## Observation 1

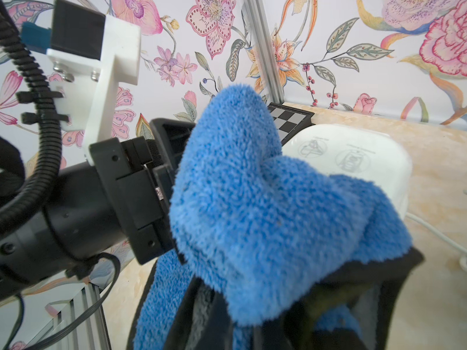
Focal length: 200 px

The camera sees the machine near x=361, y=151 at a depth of 14.0 cm.
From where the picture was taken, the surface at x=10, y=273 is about 9.7 cm away.
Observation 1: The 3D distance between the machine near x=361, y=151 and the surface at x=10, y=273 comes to 21.2 cm.
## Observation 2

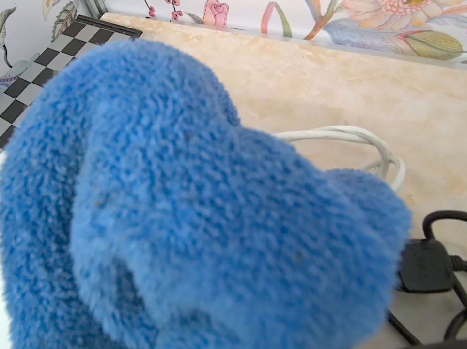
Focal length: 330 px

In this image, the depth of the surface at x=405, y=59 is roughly 46.0 cm.
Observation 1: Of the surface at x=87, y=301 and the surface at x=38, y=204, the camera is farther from the surface at x=87, y=301.
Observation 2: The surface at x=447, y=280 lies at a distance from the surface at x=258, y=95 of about 26.9 cm.
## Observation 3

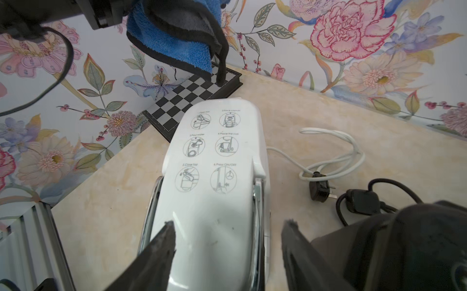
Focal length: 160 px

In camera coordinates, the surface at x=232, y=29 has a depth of 57.6 cm.
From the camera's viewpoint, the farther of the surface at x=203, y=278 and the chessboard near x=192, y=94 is the chessboard near x=192, y=94.
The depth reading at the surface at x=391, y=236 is 11.4 cm.
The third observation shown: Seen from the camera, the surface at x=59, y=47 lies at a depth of 36.6 cm.
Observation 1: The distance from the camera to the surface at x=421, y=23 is 31.9 cm.
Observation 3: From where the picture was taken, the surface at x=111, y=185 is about 43.9 cm away.
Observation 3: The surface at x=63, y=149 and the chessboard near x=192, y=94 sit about 38.5 cm from each other.
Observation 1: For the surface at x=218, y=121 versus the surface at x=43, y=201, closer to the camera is the surface at x=218, y=121.
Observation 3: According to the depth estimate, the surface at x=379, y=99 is 42.8 cm from the camera.
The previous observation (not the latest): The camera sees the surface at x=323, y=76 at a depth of 45.4 cm.
